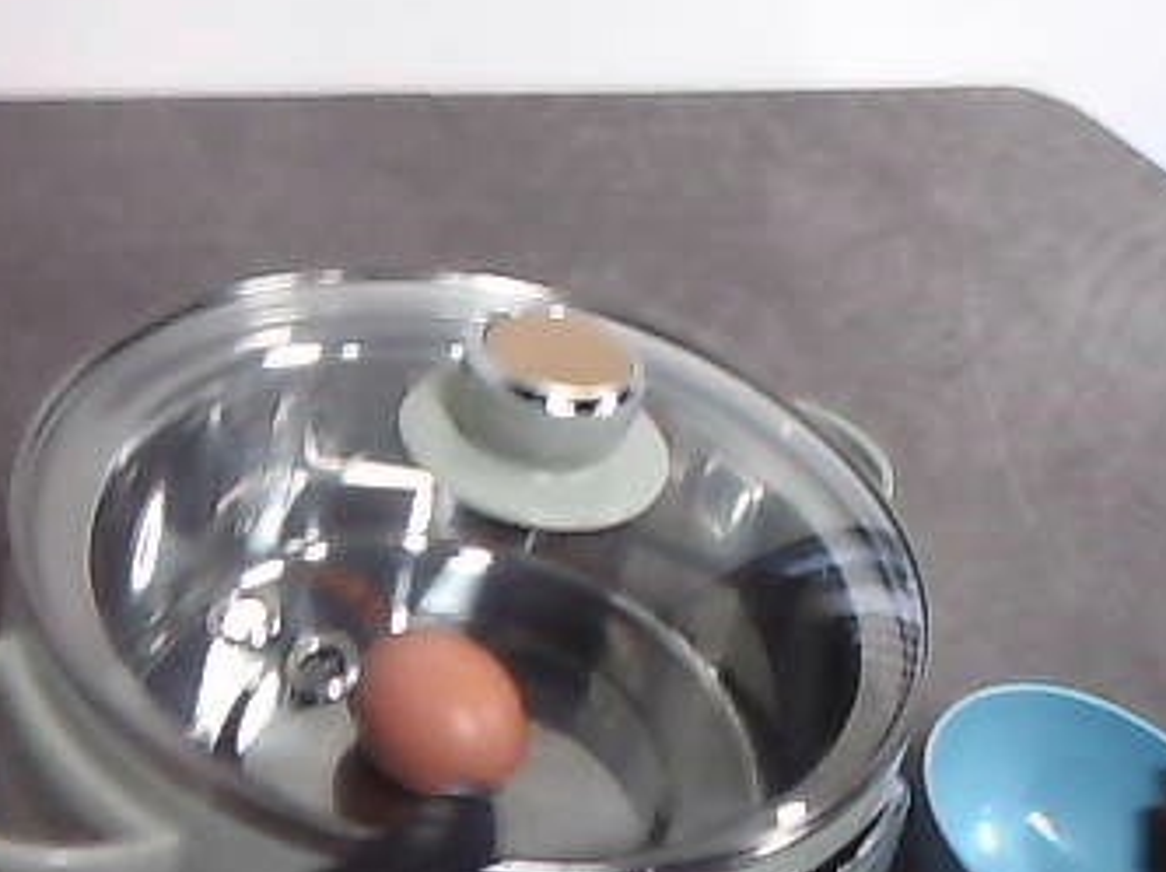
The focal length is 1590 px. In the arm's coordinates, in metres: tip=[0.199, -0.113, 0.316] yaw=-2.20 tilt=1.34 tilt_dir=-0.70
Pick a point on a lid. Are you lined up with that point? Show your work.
Lid: at (554, 407)
Spot straight below the gripper: below the image
Offset right in the image ≈ -0.033 m
Offset up in the image ≈ 0.243 m
Image right, in the arm's axes = (cos(yaw), sin(yaw)) = (cos(-2.20), sin(-2.20)) = (-0.589, -0.808)
Image up, in the arm's axes = (-sin(yaw), cos(yaw)) = (0.808, -0.589)
Move = offset right · image right + offset up · image up = -0.033 · (-0.589, -0.808) + 0.243 · (0.808, -0.589) = (0.216, -0.116) m
New position = tip + move = (0.199, -0.113) + (0.216, -0.116) = (0.415, -0.229) m
Length of the move = √(0.216² + (-0.116)²) = 0.245 m
Lined up (within 0.02 m)? 0.245 ≥ 0.02, so no
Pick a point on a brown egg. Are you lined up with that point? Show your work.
Brown egg: at (439, 709)
Spot straight below the gripper: below the image
Offset right in the image ≈ -0.047 m
Offset up in the image ≈ 0.258 m
Image right, in the arm's axes = (cos(yaw), sin(yaw)) = (cos(-2.20), sin(-2.20)) = (-0.589, -0.808)
Image up, in the arm's axes = (-sin(yaw), cos(yaw)) = (0.808, -0.589)
Move = offset right · image right + offset up · image up = -0.047 · (-0.589, -0.808) + 0.258 · (0.808, -0.589) = (0.236, -0.114) m
New position = tip + move = (0.199, -0.113) + (0.236, -0.114) = (0.435, -0.227) m
Length of the move = √(0.236² + (-0.114)²) = 0.262 m
Lined up (within 0.02 m)? 0.262 ≥ 0.02, so no
